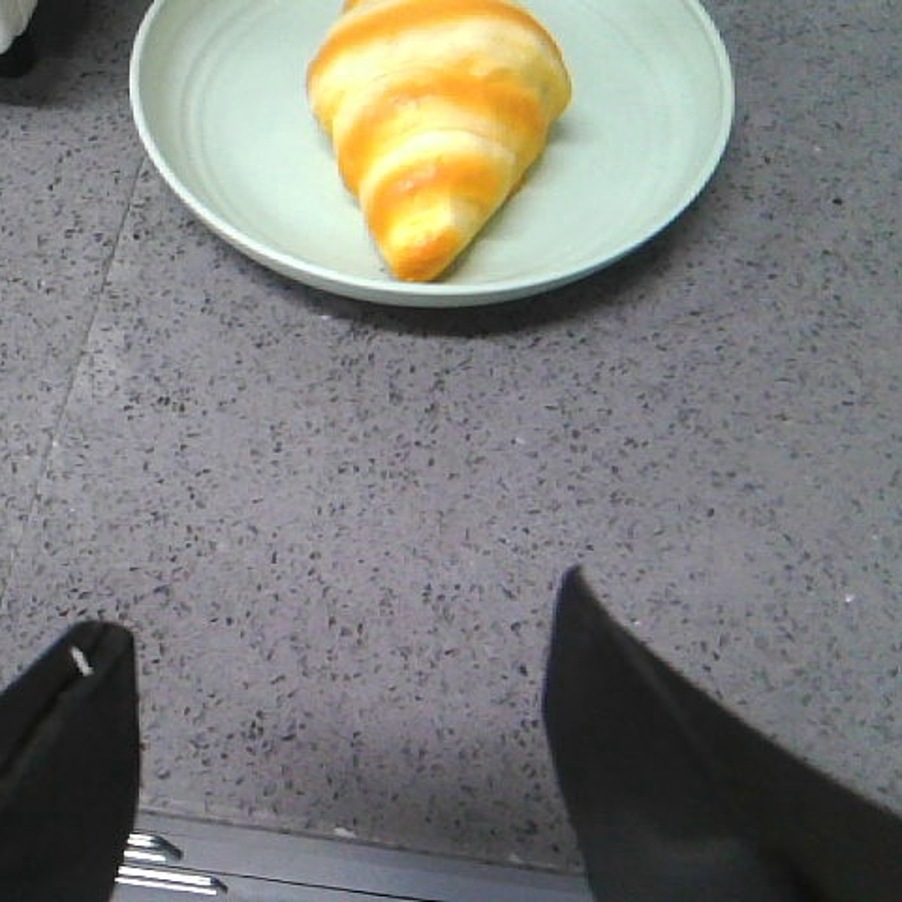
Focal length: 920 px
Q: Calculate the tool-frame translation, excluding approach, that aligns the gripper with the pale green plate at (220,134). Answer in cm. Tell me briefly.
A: Go 3.8cm left and 5.4cm up.
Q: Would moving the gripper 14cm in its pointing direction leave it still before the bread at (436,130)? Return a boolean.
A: true
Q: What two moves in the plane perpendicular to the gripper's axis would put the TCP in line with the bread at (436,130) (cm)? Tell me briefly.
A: Shift 3.1cm right and 5.7cm up.
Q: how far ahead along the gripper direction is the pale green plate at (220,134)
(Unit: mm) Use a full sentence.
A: Projected onto the approach axis, the distance from the fingertips to the pale green plate at (220,134) comes to 240mm.
